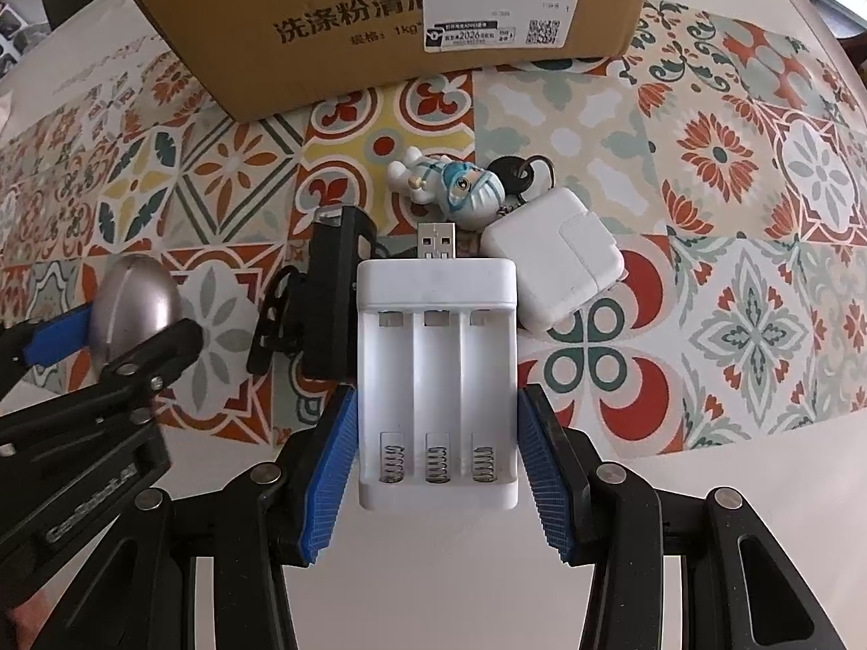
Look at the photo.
For the white adapter at 436,321, the width is 5 centimetres.
The white adapter at 436,321 lies at roughly 12 centimetres from the camera.
